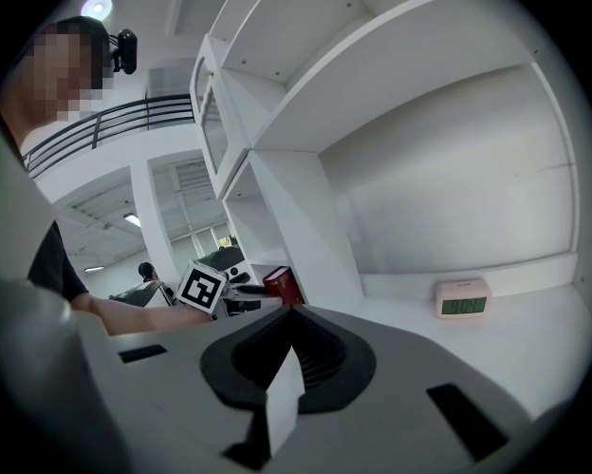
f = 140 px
Operator: Compared with the spot at (374, 255), is the spot at (281, 274) farther from the camera?
Robot: Nope.
Operator: Which is closer to where the photo was taken from, the spot at (201, 180) or the spot at (210, 284)?
Robot: The spot at (210, 284), by the look of it.
Operator: Need depth of the book at (281, 282) from the camera.
Robot: Approximately 292 millimetres.
